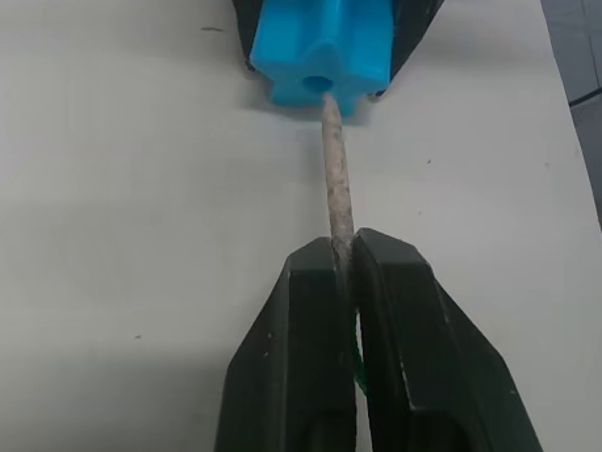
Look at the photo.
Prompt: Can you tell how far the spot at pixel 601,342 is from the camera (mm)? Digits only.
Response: 124

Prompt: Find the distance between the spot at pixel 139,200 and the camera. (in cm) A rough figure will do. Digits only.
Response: 12

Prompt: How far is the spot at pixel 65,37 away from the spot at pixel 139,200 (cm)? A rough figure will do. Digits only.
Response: 6

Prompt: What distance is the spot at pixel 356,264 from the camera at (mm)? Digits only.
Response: 95

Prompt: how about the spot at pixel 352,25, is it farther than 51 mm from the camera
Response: Yes.

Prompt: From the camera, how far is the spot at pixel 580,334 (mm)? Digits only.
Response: 124

